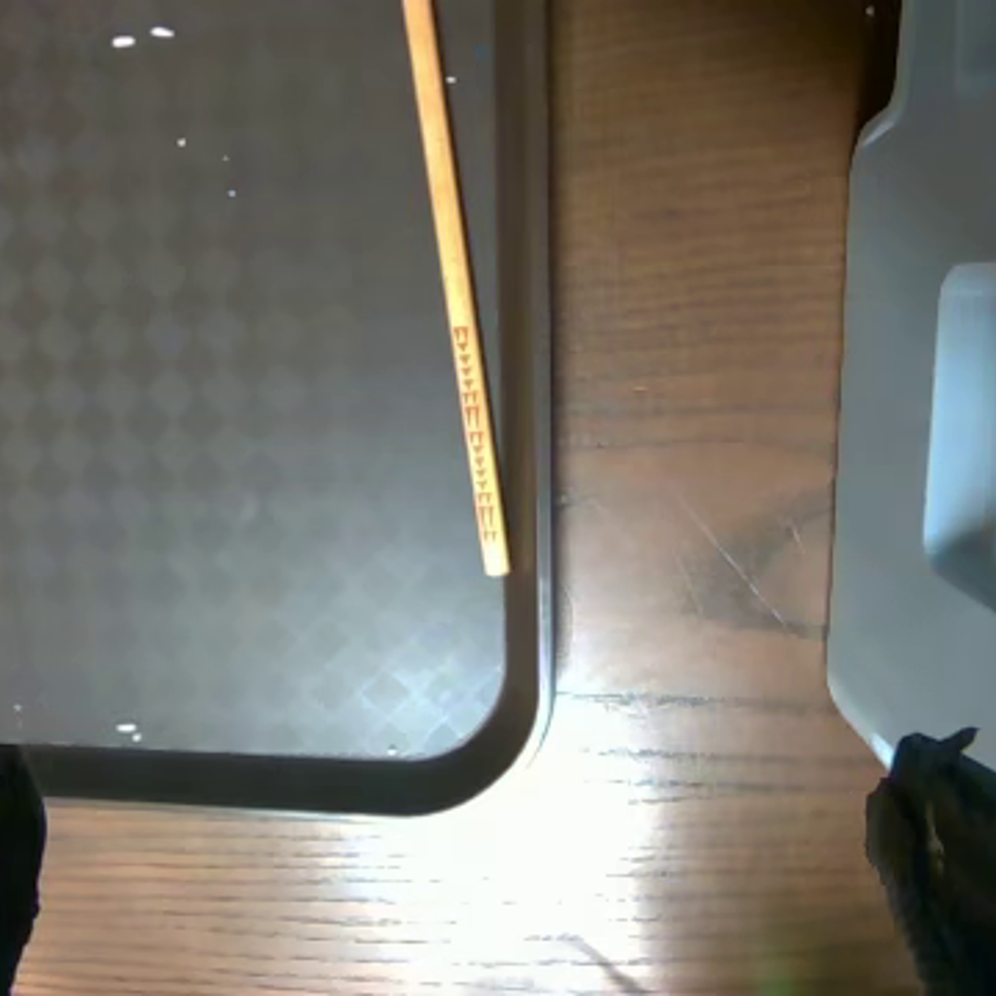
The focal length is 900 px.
Comparing the black tray at (12, 239) with the wooden stick at (446, 170), the fingertips are nearer to the wooden stick.
